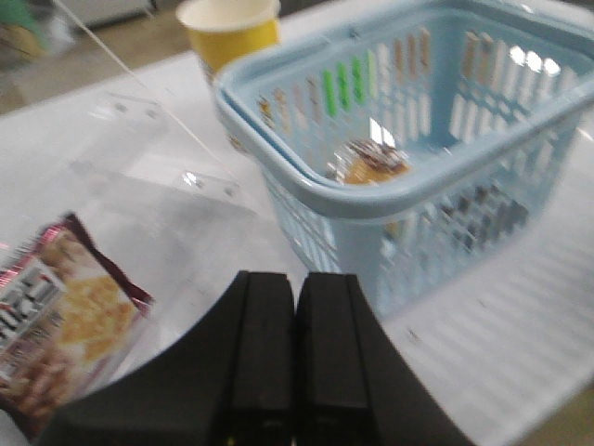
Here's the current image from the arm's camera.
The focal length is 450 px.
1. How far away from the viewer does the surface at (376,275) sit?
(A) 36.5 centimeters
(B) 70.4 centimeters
(A)
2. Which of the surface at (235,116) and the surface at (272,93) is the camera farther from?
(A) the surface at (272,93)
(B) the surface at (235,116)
(A)
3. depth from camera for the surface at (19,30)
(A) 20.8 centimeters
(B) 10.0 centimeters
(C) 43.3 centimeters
(C)
